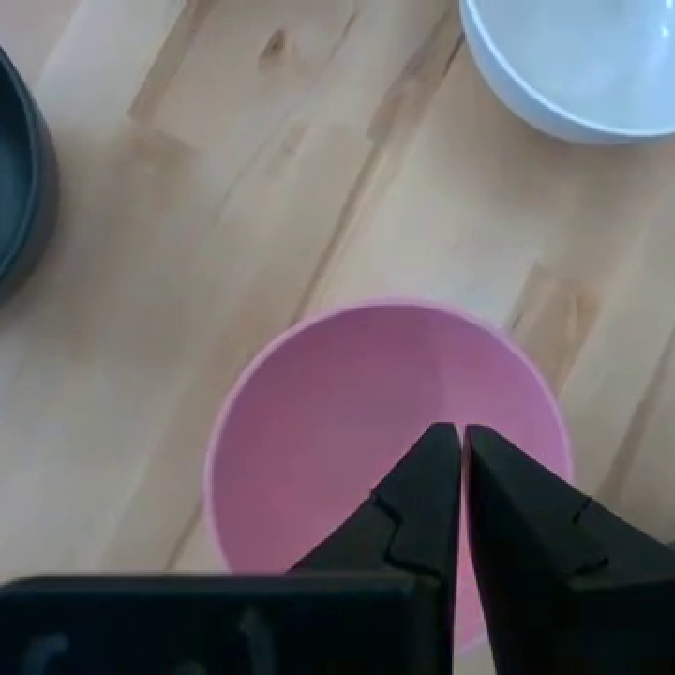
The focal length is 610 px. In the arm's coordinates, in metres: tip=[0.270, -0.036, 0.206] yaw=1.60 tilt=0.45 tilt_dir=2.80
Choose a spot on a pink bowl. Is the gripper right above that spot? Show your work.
Pink bowl: at (347, 432)
Where the gripper would land: (359, 410)
Error right in the picture ≈ -0.005 m
Error up in the picture ≈ -0.011 m
Picture right, in the arm's axes = (cos(yaw), sin(yaw)) = (cos(1.60), sin(1.60)) = (-0.029, 1.000)
Picture up, in the arm's axes = (-sin(yaw), cos(yaw)) = (-1.000, -0.029)
Move = error right · picture right + error up · picture up = -0.005 · (-0.029, 1.000) + (-0.011) · (-1.000, -0.029) = (0.011, -0.005) m
Goal = tip + move = (0.270, -0.036) + (0.011, -0.005) = (0.281, -0.041) m
Distance to move = √(0.011² + (-0.005)²) = 0.012 m
Lined up (within 0.02 m)? 0.012 < 0.02, so yes
